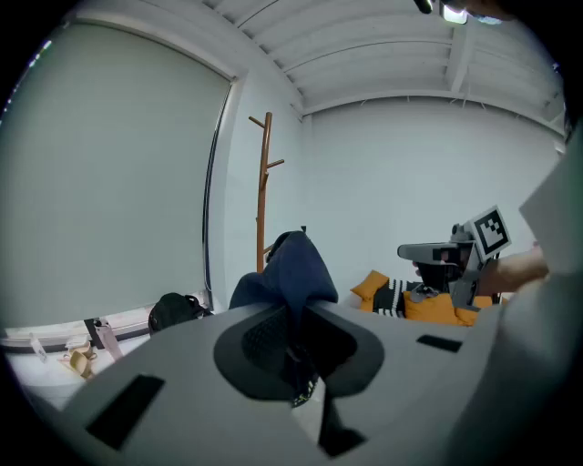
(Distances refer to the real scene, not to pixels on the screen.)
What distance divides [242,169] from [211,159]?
248 mm

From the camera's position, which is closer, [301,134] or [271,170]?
[271,170]

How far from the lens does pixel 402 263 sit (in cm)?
109.9

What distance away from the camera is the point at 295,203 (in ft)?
4.741

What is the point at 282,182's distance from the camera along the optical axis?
125.2cm

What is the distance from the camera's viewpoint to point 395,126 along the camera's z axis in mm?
960

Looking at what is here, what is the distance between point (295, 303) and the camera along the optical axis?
0.102 metres

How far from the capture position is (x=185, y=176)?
695 millimetres

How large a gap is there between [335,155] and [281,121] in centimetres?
64.7

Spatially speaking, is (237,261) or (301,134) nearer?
(237,261)

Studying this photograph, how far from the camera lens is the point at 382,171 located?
110.7 centimetres

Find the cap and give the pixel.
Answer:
(291, 272)

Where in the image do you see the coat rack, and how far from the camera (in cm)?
(262,182), 54.0 cm

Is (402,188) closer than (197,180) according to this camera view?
No

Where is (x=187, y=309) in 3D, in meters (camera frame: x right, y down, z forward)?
(-0.594, 0.429, 0.600)

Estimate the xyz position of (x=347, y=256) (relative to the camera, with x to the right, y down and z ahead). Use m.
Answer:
(0.562, 0.231, 1.349)

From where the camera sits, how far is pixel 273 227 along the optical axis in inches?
47.58

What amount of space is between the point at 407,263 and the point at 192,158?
193.8 cm

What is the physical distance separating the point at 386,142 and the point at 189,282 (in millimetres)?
2061
